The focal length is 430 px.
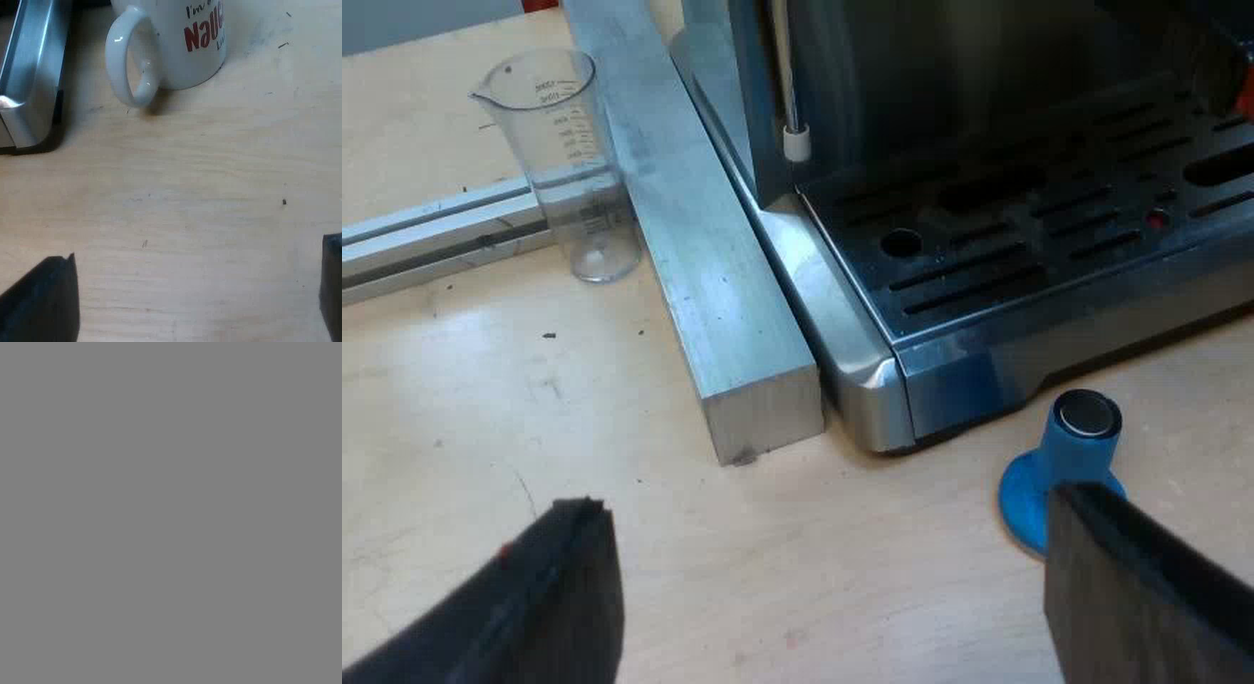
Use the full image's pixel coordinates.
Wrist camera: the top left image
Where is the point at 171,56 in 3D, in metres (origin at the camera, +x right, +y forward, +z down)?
(0.000, 0.328, -0.086)

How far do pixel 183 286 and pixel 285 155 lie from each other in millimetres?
118

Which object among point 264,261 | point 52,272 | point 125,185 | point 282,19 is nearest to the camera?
point 52,272

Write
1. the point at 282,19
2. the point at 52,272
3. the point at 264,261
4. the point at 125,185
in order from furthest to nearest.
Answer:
the point at 282,19 > the point at 125,185 > the point at 264,261 > the point at 52,272

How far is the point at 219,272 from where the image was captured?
0.916 feet

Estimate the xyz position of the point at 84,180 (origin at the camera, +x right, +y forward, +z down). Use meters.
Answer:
(-0.065, 0.334, 0.007)

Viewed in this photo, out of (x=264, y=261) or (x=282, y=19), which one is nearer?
(x=264, y=261)

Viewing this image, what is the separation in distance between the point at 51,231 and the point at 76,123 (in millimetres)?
95

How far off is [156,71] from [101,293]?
6.70 inches

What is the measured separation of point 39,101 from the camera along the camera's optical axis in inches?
13.06

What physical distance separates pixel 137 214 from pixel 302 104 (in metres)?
0.151

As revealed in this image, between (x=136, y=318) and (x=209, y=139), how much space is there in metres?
0.140

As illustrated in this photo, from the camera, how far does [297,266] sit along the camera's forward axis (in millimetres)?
272

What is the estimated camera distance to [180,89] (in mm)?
362

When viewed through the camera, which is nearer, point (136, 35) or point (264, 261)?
point (264, 261)

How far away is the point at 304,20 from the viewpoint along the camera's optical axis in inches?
14.84

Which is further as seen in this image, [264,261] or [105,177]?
[105,177]

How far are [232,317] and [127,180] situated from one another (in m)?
0.126

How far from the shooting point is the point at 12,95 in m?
0.316

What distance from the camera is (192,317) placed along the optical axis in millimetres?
268

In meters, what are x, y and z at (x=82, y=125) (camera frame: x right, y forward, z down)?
(-0.073, 0.362, -0.037)

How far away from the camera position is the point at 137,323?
27.3 cm

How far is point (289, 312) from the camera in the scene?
0.259 metres
